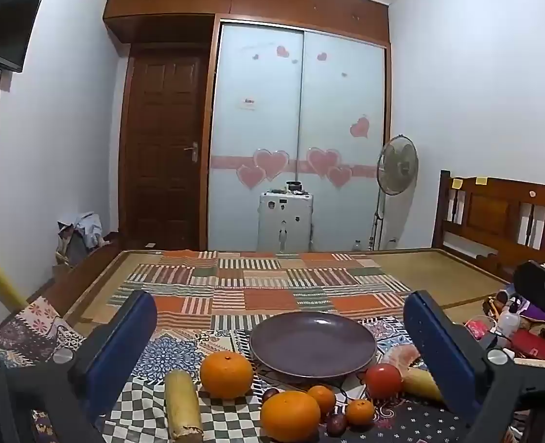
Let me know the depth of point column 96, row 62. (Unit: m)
1.954

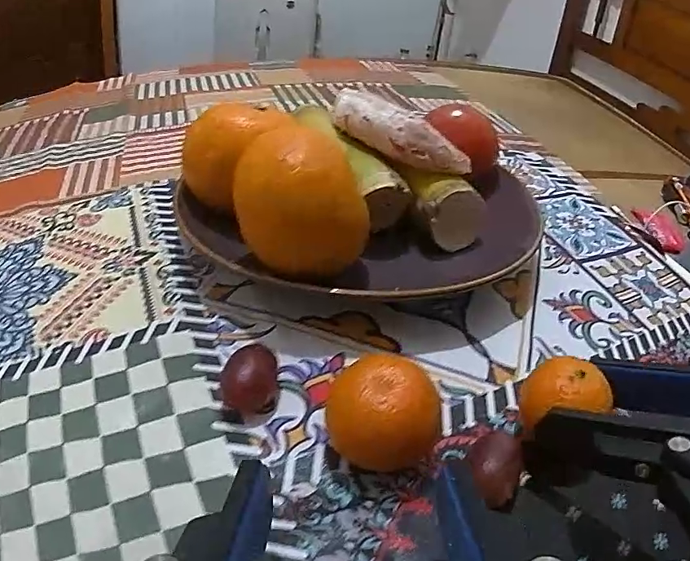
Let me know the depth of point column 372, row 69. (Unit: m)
1.268

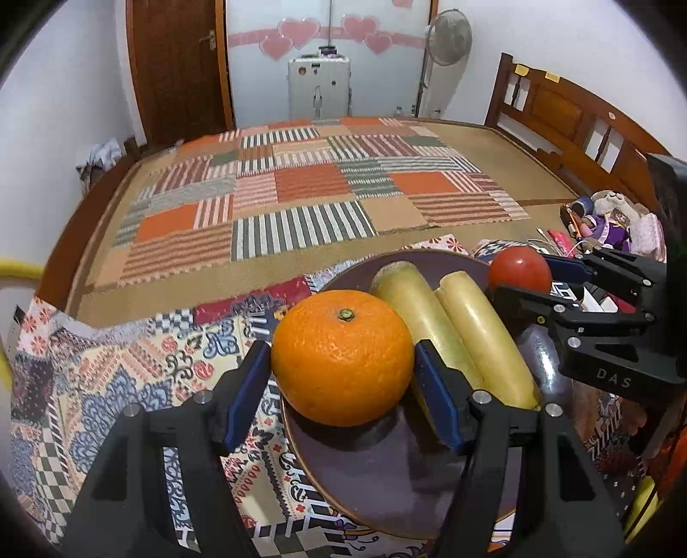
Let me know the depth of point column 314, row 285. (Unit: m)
0.439

